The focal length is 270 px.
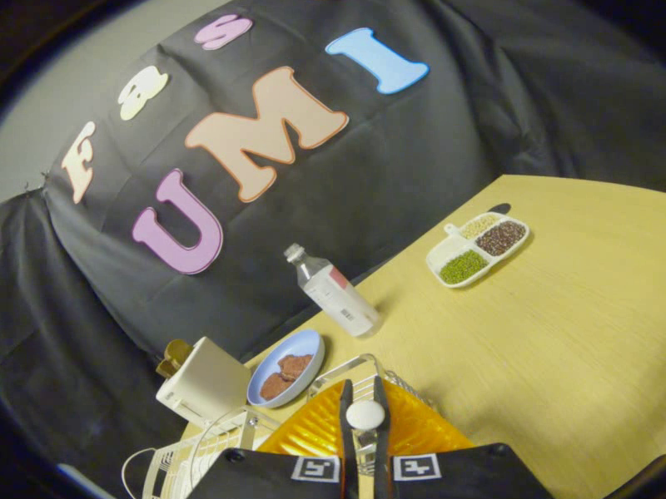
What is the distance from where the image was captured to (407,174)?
0.639 meters

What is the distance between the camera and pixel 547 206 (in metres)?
0.345

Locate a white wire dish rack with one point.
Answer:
[181, 464]

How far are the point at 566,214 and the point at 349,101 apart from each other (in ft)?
1.908

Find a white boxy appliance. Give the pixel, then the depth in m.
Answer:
(205, 381), 0.424 m

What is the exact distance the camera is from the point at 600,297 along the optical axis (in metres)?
0.159

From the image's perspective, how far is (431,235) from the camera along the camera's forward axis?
1.845 feet

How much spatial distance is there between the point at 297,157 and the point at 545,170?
638 millimetres

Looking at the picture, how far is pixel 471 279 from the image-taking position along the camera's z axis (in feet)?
1.046

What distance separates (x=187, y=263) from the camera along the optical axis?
76.9cm

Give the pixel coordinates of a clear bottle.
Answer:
[335,294]

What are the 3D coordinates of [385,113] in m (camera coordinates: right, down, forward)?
(0.117, -0.399, 0.603)

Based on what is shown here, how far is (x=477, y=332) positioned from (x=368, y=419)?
0.721 feet

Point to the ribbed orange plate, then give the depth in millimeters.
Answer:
(421, 432), 77 millimeters

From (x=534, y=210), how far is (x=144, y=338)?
1.304 meters

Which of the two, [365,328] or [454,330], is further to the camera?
[365,328]

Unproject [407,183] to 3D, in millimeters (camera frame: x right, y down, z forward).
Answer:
(181, -193, 647)

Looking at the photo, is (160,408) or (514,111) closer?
(514,111)

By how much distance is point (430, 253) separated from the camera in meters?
0.457

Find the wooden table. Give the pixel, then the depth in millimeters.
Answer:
[593, 348], 129 millimeters

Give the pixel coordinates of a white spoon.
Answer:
(365, 415)

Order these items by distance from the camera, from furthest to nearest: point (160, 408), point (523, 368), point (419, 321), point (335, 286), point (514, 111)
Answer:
point (160, 408)
point (514, 111)
point (335, 286)
point (419, 321)
point (523, 368)

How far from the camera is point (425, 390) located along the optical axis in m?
0.229
